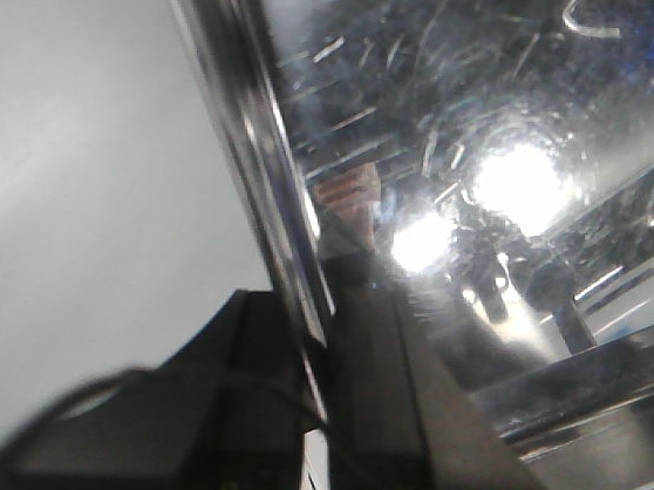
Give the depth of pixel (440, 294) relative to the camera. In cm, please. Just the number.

17.0

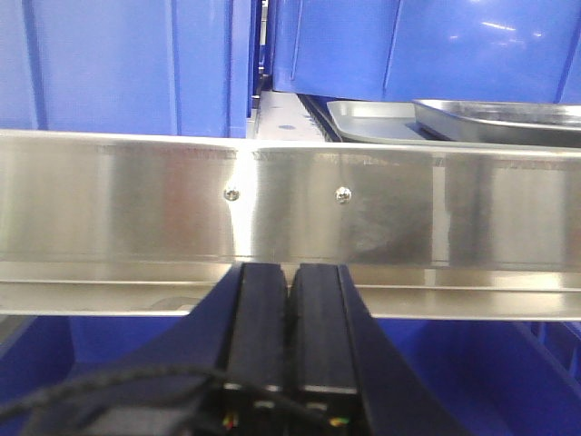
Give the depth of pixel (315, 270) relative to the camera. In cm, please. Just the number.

11.1

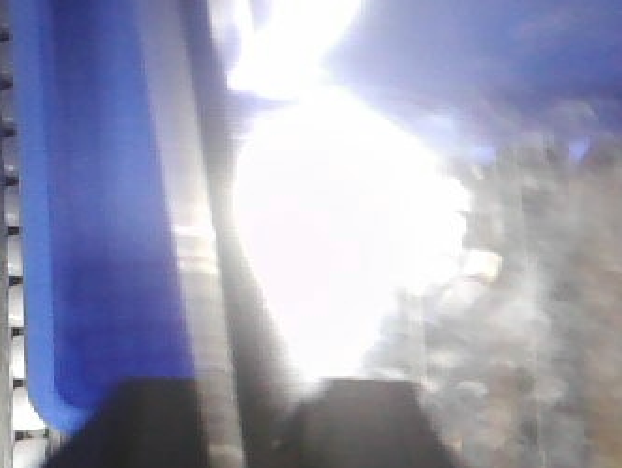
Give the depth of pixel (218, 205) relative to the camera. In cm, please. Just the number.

11.2

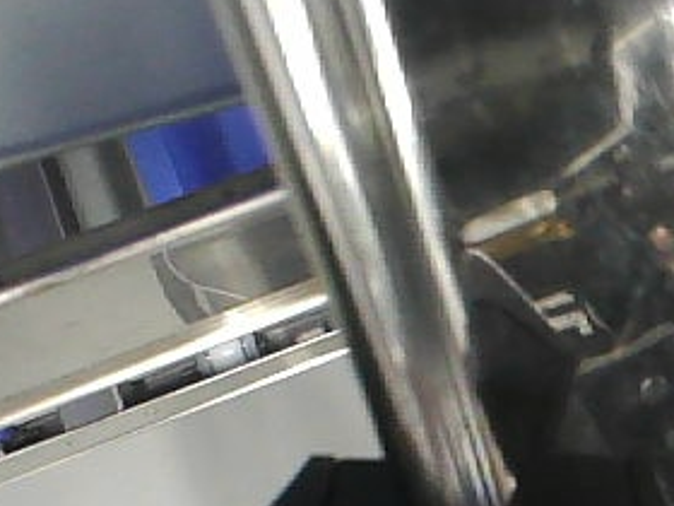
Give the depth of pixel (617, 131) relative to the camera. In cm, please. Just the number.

14.9

